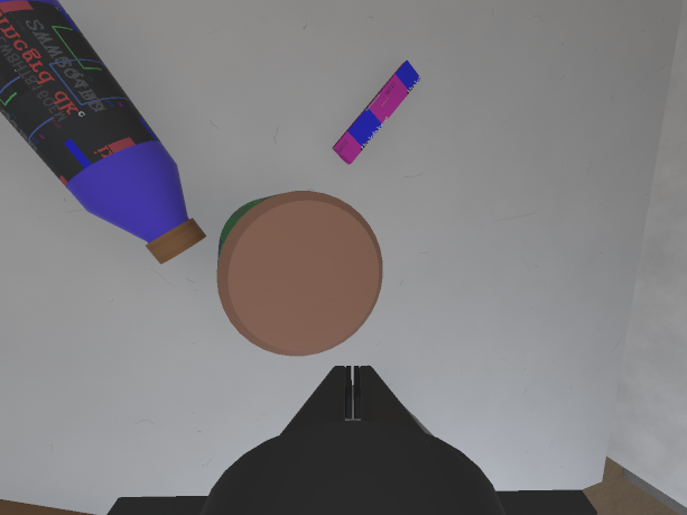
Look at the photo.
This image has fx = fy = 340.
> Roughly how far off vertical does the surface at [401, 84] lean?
90 degrees
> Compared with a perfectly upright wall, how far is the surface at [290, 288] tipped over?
90 degrees
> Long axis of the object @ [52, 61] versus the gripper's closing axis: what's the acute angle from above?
59 degrees
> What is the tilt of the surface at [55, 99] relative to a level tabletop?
1 degree
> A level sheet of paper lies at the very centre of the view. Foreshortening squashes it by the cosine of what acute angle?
21 degrees
